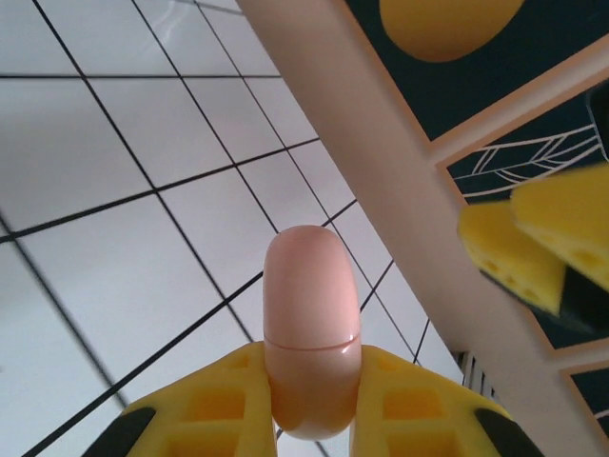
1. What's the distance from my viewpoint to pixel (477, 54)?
Estimated at 0.469m.
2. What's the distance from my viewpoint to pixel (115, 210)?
Estimated at 0.254m.
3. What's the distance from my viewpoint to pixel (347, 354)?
Estimated at 0.073m.
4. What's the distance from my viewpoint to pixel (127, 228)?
Estimated at 0.255m.
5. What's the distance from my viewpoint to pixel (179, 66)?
Estimated at 0.367m.
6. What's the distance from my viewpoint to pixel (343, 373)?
Estimated at 0.073m.
